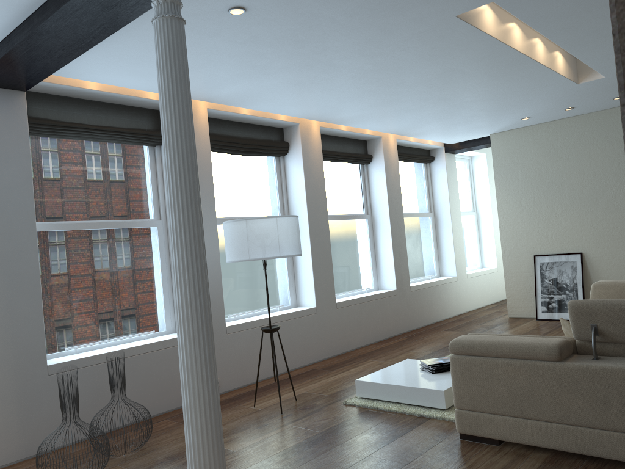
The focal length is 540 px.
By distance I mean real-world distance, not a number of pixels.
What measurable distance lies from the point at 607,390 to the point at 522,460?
68cm

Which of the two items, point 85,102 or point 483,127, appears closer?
point 85,102

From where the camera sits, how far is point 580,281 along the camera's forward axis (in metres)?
7.93

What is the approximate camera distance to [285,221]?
473 cm

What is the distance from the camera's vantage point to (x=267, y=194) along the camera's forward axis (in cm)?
683

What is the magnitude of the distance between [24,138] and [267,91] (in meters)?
2.21

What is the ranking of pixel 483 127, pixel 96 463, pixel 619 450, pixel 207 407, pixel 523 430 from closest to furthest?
pixel 207 407 → pixel 619 450 → pixel 523 430 → pixel 96 463 → pixel 483 127

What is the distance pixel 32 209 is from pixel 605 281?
20.3ft

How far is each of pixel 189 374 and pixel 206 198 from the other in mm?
3293

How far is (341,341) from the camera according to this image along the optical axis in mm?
7094

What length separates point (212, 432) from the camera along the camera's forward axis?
8.46 feet

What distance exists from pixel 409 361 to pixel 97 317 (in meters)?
3.06

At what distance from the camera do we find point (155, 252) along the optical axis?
554cm

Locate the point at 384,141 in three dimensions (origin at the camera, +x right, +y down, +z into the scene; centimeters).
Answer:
(110, -142, 826)

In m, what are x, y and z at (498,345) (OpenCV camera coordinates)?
(1.22, 0.73, 3.55)

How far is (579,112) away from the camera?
7.71m

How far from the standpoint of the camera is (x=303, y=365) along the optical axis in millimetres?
6530

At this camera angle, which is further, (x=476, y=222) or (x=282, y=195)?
(x=476, y=222)

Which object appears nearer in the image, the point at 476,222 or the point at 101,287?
the point at 101,287

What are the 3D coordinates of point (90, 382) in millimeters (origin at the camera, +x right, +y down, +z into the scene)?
(-1883, 1253, 4581)

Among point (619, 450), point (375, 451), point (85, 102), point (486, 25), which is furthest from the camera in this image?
point (85, 102)

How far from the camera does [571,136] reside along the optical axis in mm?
8005

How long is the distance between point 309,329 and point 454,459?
3356mm
